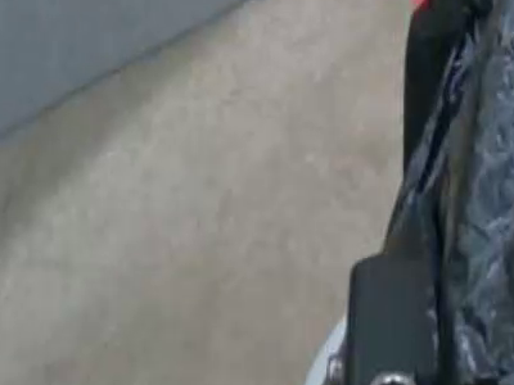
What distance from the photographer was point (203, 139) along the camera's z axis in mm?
622

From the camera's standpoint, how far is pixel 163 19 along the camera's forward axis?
65.0 cm

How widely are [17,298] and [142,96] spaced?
0.615 feet

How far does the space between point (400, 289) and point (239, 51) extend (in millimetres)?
591

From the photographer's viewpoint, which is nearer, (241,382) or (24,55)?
(241,382)

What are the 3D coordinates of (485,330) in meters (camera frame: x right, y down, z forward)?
(0.036, 0.016, 0.093)

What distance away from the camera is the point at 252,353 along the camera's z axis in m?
0.52

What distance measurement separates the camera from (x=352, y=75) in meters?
0.68

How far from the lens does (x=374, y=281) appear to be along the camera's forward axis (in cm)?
10.9

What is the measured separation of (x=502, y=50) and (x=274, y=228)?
1.562 ft

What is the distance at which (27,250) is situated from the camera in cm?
55.1

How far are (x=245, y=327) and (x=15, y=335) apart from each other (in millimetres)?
171

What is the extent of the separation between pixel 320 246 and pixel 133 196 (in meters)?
0.17

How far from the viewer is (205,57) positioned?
67.5 cm

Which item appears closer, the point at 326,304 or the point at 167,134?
the point at 326,304

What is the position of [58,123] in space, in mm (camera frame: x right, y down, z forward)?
(-172, -45, 615)

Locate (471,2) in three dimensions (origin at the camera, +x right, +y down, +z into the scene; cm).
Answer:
(4.8, -3.2, 13.6)

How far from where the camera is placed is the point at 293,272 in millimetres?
557

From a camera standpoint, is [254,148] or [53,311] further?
[254,148]

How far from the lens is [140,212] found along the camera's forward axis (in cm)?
57.7

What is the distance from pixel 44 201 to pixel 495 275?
20.59 inches
